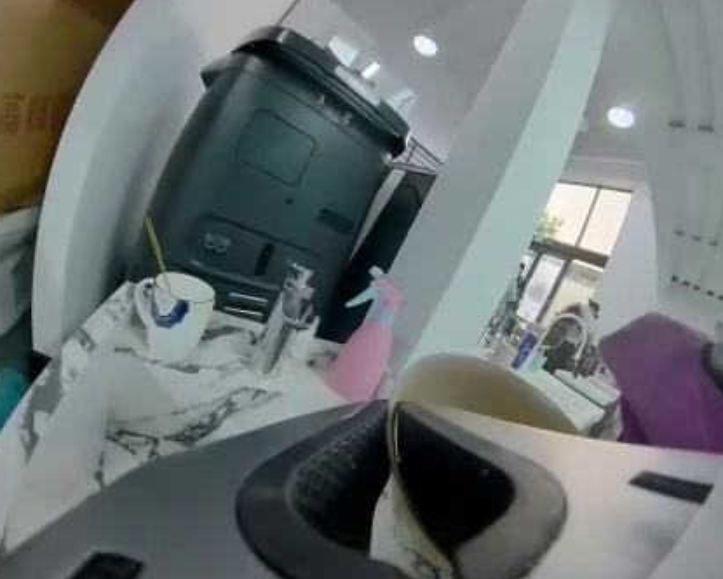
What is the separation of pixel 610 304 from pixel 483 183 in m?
4.81

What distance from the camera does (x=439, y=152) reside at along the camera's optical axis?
17.208ft

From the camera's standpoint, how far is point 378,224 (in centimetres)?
101.1

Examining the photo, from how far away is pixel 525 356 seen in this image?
103.2 cm

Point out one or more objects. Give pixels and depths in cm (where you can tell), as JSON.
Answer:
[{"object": "pump bottle", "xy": [295, 313], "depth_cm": 35.4}, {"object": "bowl", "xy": [485, 391], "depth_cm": 13.0}, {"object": "white cup", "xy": [173, 313], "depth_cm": 26.6}, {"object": "cloth", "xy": [678, 379]}, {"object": "black bin", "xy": [272, 175], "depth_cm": 55.5}, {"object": "pink spray bottle", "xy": [364, 346], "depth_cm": 40.5}]

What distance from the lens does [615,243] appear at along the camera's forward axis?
341.5 cm

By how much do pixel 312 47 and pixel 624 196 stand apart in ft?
19.39

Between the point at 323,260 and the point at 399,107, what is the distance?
17.133 feet

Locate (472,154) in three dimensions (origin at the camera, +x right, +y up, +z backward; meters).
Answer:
(0.279, 0.345, -0.585)

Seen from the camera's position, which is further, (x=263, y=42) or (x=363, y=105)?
(x=363, y=105)

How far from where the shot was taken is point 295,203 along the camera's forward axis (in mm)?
608

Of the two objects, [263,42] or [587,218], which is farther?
[587,218]

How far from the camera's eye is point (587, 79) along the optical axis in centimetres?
47.1

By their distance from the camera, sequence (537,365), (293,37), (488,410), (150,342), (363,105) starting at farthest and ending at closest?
(537,365) > (363,105) > (293,37) > (150,342) > (488,410)

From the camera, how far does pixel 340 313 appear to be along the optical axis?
3.184ft

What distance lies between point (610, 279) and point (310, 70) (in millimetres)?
5298

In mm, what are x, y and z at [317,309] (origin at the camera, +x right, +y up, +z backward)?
(-129, -60, -783)

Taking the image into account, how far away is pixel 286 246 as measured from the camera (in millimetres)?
644
